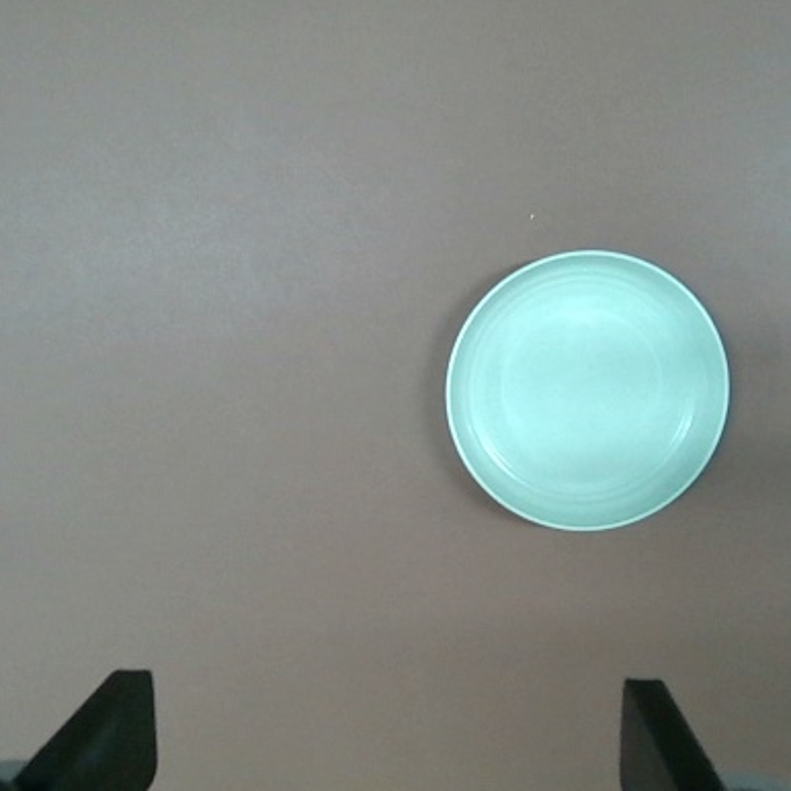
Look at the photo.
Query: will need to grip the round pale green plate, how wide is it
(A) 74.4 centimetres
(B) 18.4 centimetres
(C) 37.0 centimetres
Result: B
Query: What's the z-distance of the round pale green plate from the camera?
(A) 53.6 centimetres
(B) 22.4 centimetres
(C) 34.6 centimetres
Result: A
